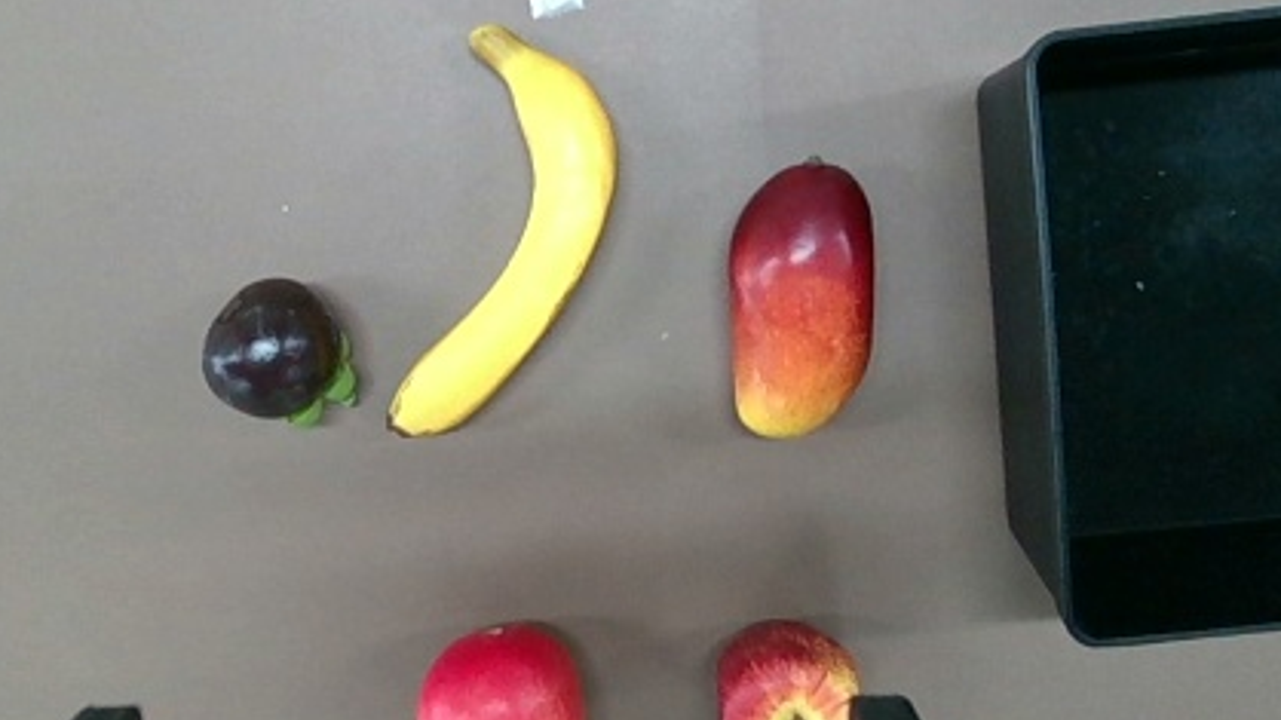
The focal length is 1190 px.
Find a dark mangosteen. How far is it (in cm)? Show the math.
Position in the image: (277, 350)
Edges: (203, 352), (350, 352)
Apparent span = 350 - 203 = 147 px
True span: about 6.4 cm
Distance = focal length * true span / apparent span = 1190 * 6.4 / 147 = 51.8 cm
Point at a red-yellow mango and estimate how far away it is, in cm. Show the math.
Position in the image: (804, 298)
Edges: (797, 167), (806, 433)
Apparent span = sqrt((806 - 797)^2 + (433 - 167)^2) = 266 px
True span: about 11.5 cm
Distance = focal length * true span / apparent span = 1190 * 11.5 / 266 = 51.4 cm
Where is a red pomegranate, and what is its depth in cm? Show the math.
Position in the image: (504, 715)
Edges: (418, 718), (586, 718)
Apparent span = 586 - 418 = 168 px
True span: about 7.4 cm
Distance = focal length * true span / apparent span = 1190 * 7.4 / 168 = 52.4 cm
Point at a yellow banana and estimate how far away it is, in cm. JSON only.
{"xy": [525, 268], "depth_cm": 53.0}
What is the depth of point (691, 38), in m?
0.545
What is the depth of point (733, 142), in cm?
54.8
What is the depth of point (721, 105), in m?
0.547
